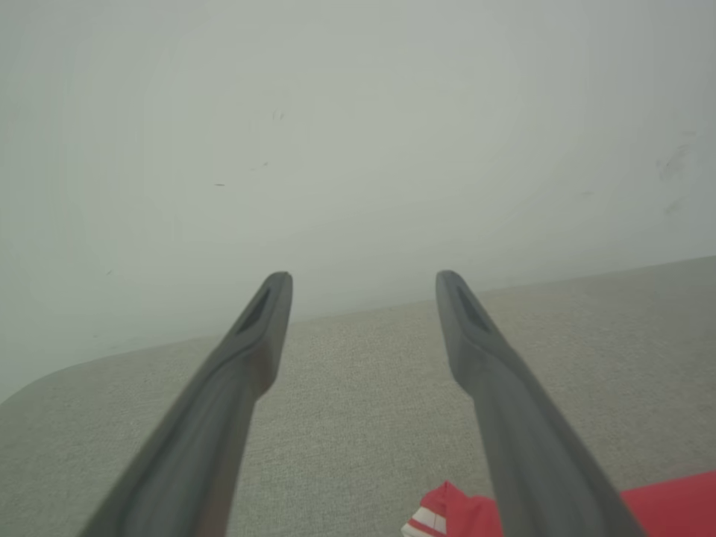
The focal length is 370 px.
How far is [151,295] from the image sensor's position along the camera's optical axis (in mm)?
636

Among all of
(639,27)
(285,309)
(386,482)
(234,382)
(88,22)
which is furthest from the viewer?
(639,27)

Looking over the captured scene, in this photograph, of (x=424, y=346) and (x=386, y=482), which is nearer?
(x=386, y=482)

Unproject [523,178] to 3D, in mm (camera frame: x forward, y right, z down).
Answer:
(621, 291, -159)

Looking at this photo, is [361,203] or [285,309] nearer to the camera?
[285,309]

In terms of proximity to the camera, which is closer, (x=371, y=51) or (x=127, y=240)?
(x=371, y=51)

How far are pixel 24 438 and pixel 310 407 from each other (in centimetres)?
27.5

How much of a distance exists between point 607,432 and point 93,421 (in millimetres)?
444

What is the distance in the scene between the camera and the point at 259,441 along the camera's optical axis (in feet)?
0.972

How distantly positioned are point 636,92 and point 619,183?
15.8 cm

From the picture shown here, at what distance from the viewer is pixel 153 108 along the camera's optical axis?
0.524 meters

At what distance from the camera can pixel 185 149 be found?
551 millimetres

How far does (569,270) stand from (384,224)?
15.56 inches

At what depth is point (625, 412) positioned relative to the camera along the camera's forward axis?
27.2 cm

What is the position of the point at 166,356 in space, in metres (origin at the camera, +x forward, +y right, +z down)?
(0.454, -0.231, 0.107)

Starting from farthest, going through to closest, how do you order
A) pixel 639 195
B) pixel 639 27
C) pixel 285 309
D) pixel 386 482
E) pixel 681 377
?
pixel 639 195
pixel 639 27
pixel 681 377
pixel 386 482
pixel 285 309

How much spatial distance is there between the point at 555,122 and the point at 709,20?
326 mm

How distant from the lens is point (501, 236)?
0.660 meters

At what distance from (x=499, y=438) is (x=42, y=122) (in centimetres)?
69.7

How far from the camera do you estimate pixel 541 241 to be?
67.6 cm

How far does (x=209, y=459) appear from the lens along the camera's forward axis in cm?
6.3

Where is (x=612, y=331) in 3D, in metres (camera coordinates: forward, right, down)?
(0.364, 0.266, 0.066)

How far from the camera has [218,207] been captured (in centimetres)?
58.9
